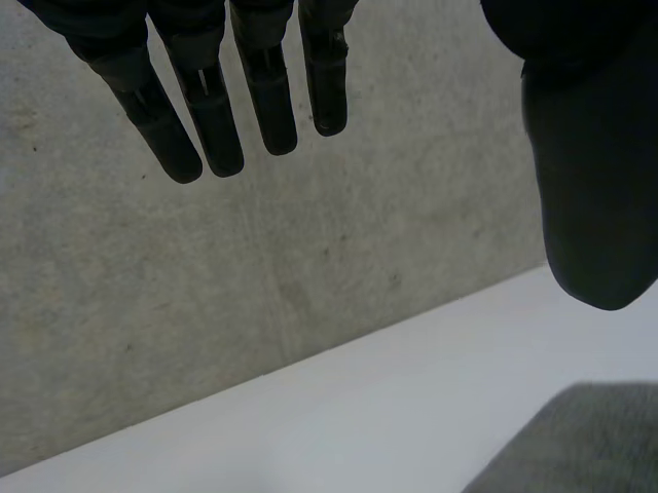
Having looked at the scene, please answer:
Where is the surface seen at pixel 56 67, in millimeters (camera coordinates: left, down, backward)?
(341, -228, -498)

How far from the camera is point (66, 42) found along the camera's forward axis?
50.1 cm

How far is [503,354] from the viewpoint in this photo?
471 mm

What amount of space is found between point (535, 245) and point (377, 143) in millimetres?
413

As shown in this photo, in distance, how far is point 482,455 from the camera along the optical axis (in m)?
0.303

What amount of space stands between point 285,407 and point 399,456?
0.183 meters

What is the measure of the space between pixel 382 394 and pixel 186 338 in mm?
285

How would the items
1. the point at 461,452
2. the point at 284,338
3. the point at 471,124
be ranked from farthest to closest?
1. the point at 471,124
2. the point at 284,338
3. the point at 461,452

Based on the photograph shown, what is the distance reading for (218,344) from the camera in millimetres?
579

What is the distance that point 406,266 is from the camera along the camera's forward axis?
707mm

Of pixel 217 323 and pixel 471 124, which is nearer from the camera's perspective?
pixel 217 323

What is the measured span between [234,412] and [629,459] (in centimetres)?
39.9

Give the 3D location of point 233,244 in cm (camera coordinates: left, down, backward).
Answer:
(14.0, -0.7, -58.8)

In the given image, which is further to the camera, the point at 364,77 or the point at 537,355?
the point at 364,77

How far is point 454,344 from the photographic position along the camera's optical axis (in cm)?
53.6

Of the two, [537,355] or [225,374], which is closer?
[537,355]

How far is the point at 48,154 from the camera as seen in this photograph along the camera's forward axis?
495 millimetres

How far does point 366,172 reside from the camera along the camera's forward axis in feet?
2.211

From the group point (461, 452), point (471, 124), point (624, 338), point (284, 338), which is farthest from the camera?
point (471, 124)

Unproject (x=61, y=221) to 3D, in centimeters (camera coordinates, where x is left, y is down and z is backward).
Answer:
(33.6, -3.6, -50.1)

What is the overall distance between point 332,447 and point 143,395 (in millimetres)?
305

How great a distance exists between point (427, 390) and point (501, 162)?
1.770 ft

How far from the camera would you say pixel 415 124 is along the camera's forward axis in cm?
71.3
